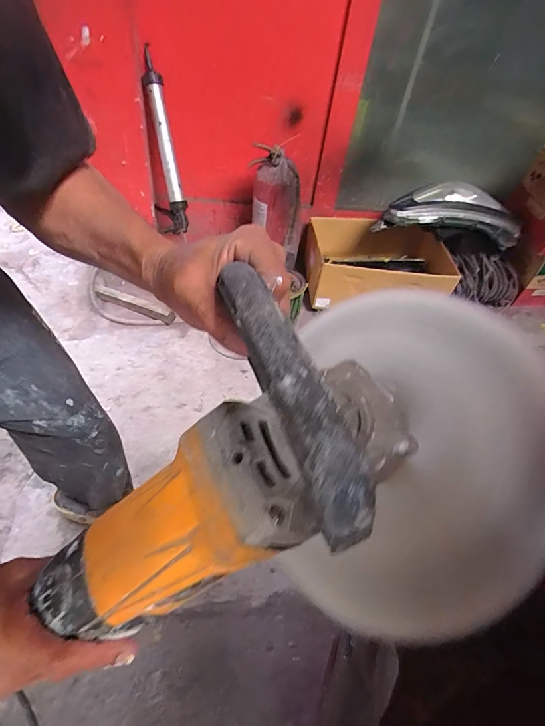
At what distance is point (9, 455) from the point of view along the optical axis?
3.339 ft

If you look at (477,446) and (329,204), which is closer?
(477,446)

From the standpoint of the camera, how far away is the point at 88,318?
1.429 meters

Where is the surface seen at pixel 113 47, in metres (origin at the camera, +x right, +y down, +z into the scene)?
(-0.444, -0.879, 1.029)

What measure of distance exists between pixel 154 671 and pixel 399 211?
4.796 feet

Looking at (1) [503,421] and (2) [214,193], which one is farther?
(2) [214,193]

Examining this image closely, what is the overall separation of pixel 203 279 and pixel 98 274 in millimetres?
1506

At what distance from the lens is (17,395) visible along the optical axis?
1.658 ft

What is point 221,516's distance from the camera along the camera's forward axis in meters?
0.196

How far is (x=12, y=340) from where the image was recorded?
0.478m

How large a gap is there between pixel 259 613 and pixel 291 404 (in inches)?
34.72

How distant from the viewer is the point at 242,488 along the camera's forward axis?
7.69 inches

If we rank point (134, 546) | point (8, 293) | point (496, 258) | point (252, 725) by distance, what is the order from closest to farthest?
point (134, 546) < point (8, 293) < point (252, 725) < point (496, 258)

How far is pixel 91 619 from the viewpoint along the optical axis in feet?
0.784

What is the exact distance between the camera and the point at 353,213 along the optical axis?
4.861 ft

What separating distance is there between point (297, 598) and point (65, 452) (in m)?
0.612

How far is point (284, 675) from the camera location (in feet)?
2.499

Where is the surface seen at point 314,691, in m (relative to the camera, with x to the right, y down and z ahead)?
(0.082, 0.653, 0.747)

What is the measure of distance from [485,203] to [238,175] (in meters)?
0.895

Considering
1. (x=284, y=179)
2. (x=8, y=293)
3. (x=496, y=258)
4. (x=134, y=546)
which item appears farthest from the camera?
(x=496, y=258)

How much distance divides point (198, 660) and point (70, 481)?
451 millimetres

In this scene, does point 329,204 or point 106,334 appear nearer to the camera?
point 106,334

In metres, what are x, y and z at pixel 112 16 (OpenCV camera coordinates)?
(-0.433, -0.936, 0.999)
